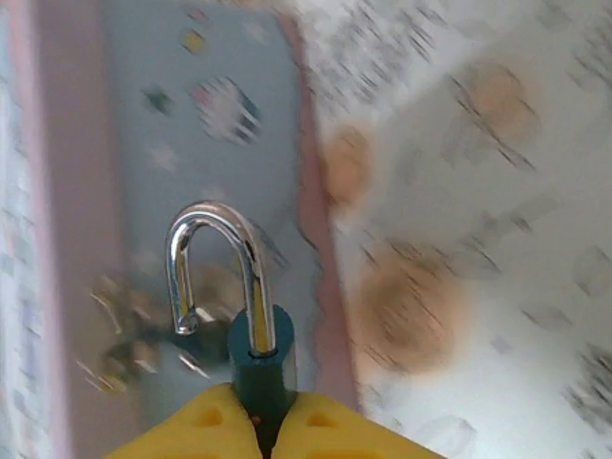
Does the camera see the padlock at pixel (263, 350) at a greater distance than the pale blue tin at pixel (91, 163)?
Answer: No
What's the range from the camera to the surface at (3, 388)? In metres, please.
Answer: It's roughly 0.149 metres from the lens.
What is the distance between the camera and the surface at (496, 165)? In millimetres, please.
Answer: 108 millimetres or so.
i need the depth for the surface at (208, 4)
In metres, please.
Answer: Estimated at 0.136 metres.
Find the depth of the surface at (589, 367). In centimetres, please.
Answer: Approximately 9.7 centimetres.
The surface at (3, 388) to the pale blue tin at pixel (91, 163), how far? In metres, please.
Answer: About 0.085 metres.
